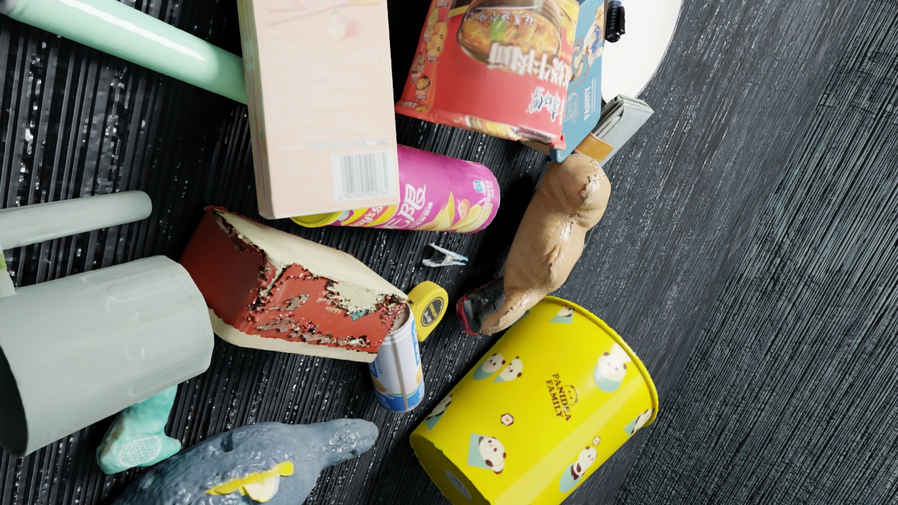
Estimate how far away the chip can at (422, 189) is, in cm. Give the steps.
Edges: (291, 218), (487, 226)
True span parallel to the image plane ~ 15.9 cm
Span in pixels = sqrt((487 - 291)**2 + (226 - 218)**2) = 196 px
Focal length ~ 640 px
Depth = focal length * true span / span in pixels = 640 * 15.9 / 196 = 51.9 cm
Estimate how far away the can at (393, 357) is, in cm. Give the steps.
Edges: (398, 316), (411, 410)
True span parallel to the image plane ~ 9.6 cm
Span in pixels = sqrt((411 - 398)**2 + (410 - 316)**2) = 95 px
Depth = focal length * true span / span in pixels = 640 * 9.6 / 95 = 64.7 cm
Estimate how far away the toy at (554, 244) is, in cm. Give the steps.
Edges: (586, 155), (489, 334)
True span parallel to the image plane ~ 23.2 cm
Span in pixels = sqrt((586 - 489)**2 + (334 - 155)**2) = 204 px
Depth = focal length * true span / span in pixels = 640 * 23.2 / 204 = 72.8 cm
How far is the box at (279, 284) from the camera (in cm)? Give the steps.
Edges: (180, 256), (389, 333)
True span parallel to the image plane ~ 16.1 cm
Span in pixels = sqrt((389 - 180)**2 + (333 - 256)**2) = 223 px
Depth = focal length * true span / span in pixels = 640 * 16.1 / 223 = 46.2 cm
